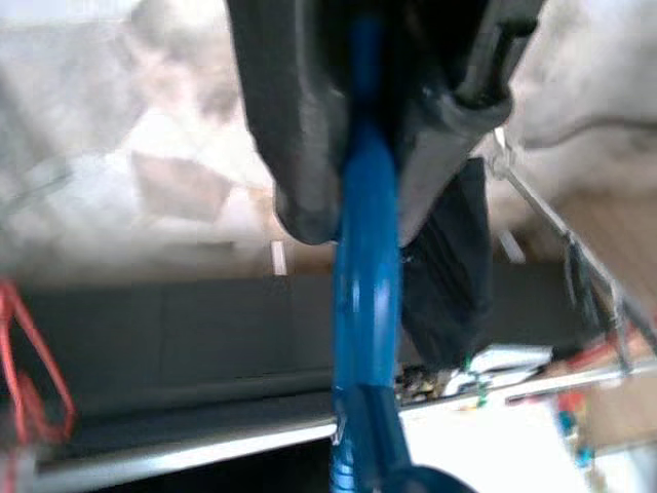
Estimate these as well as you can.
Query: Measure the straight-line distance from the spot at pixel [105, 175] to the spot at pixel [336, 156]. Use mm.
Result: Approx. 1249 millimetres.
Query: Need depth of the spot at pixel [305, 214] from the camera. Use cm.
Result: Approx. 7.7 centimetres.
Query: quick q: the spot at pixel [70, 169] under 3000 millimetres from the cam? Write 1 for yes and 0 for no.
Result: 1
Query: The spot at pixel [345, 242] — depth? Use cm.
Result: Approx. 6.6 centimetres.
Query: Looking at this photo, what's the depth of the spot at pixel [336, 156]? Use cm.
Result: Approx. 6.3 centimetres.
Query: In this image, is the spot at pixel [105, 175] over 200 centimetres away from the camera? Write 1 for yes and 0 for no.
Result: 0
